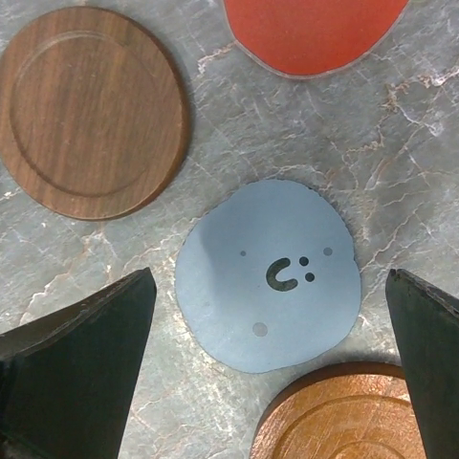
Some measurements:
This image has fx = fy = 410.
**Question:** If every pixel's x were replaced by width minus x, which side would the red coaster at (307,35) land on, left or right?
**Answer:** Left.

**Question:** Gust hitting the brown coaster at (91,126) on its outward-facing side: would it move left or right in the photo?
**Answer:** Right.

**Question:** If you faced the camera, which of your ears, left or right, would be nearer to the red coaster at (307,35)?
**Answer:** Left.

